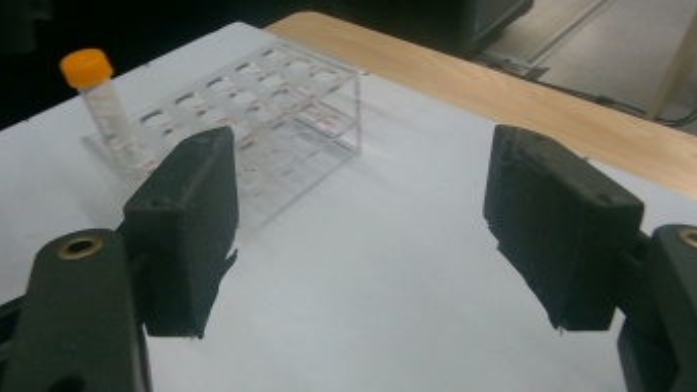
the orange cap near (86,66) breadth = 2 cm.
lens-to-orange cap near (86,66) distance = 22 cm.
